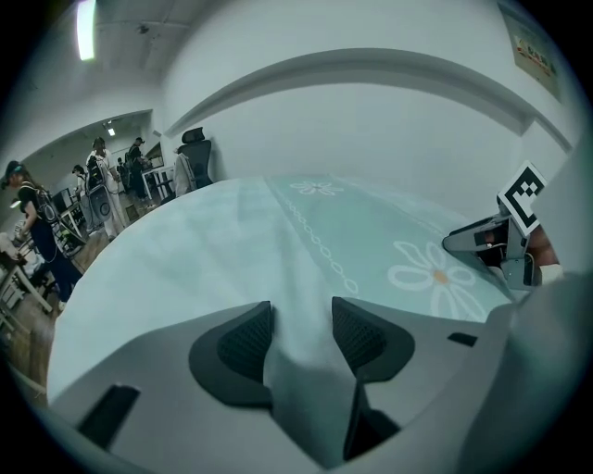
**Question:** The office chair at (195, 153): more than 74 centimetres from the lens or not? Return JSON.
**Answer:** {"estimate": true}

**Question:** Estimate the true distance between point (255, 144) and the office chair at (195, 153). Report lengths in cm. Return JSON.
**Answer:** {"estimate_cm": 84.3}

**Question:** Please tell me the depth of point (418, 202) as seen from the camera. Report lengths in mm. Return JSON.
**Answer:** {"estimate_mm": 380}

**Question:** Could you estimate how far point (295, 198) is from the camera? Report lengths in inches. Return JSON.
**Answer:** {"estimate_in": 12.8}

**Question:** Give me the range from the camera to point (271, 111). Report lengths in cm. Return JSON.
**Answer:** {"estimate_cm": 90.5}

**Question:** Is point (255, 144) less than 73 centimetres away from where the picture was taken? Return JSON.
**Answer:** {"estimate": false}

